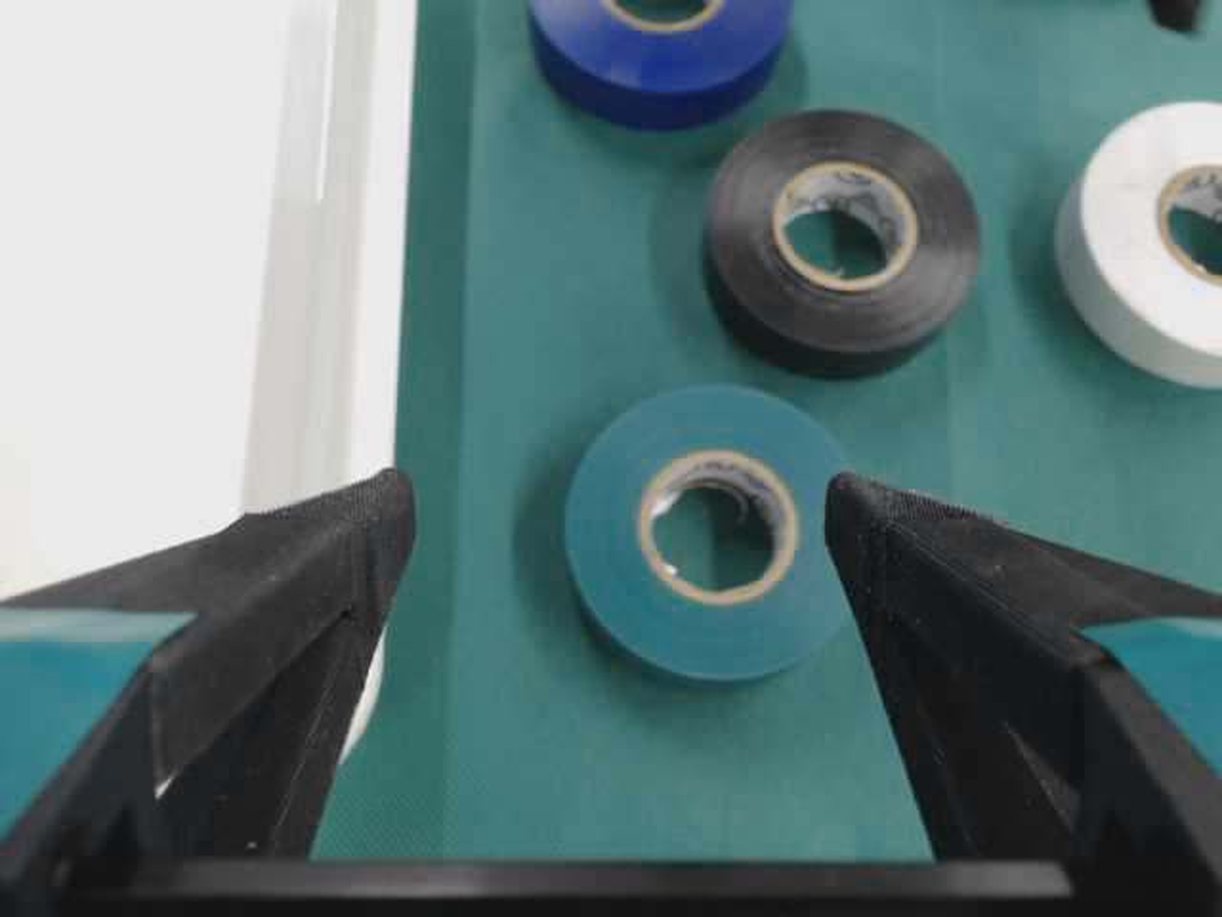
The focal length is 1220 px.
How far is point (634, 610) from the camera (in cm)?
27.6
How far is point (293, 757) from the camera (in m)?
0.131
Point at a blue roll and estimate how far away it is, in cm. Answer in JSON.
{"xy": [634, 71], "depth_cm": 32.4}
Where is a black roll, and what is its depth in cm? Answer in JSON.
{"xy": [816, 323], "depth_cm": 30.2}
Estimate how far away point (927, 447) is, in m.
0.310
